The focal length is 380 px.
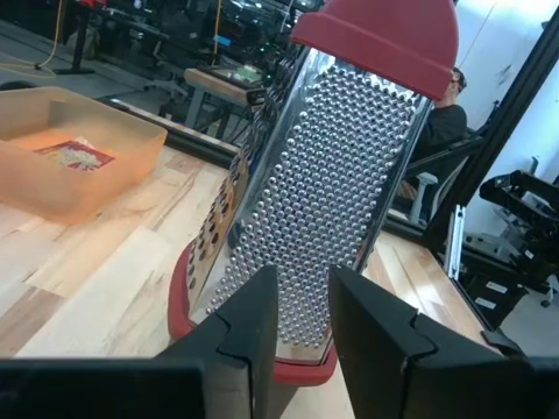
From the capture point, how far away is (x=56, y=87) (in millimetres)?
570

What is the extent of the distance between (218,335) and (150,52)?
5.449 m

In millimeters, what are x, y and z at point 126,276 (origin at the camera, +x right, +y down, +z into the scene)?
(-146, 64, 356)

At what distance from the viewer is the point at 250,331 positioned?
0.066 meters

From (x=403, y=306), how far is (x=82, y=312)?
0.962ft

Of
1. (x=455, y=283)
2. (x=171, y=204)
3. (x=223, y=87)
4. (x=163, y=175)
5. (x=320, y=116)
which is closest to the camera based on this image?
(x=320, y=116)

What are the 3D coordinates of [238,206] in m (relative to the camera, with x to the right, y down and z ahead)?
(-0.022, -0.001, 0.204)

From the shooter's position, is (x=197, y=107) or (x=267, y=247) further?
(x=197, y=107)

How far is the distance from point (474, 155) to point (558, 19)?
255 millimetres

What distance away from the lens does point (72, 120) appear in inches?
23.45

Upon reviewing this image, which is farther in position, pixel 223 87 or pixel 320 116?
pixel 223 87

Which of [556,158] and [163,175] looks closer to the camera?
[163,175]

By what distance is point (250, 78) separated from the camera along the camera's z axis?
228.8 centimetres

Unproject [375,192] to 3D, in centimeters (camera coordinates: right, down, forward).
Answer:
(5.0, -0.9, 19.8)

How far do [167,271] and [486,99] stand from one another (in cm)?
523.2

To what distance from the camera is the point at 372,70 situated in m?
0.174

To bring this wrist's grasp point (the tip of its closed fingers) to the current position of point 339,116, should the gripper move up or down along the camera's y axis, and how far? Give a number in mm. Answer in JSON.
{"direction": "up", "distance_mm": 65}

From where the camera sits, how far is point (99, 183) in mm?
400

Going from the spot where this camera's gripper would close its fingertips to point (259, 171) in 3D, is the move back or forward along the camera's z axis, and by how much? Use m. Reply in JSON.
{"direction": "forward", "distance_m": 0.086}

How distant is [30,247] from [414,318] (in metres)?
0.367

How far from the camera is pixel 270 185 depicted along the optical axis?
0.194 metres

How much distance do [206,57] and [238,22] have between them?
580 mm

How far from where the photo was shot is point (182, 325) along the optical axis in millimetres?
223

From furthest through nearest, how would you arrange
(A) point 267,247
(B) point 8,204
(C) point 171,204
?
(C) point 171,204 → (B) point 8,204 → (A) point 267,247

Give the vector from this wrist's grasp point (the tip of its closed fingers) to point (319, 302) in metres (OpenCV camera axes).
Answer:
(0.015, 0.033, 0.109)

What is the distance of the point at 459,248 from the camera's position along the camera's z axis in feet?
2.392

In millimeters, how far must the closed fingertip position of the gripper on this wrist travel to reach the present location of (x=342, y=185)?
94
